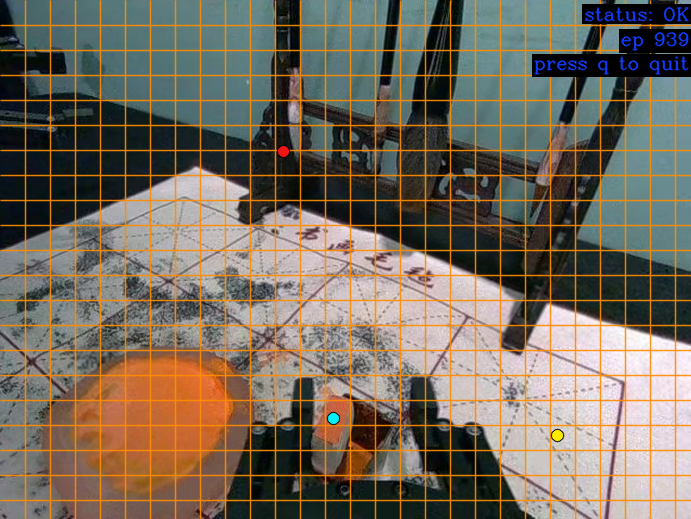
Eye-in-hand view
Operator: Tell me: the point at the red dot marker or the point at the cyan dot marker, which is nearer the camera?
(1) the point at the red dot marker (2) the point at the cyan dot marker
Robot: 2
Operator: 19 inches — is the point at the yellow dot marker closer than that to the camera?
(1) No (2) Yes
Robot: 2
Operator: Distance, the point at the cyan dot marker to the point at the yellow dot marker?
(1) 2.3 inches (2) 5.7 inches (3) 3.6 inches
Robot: 2
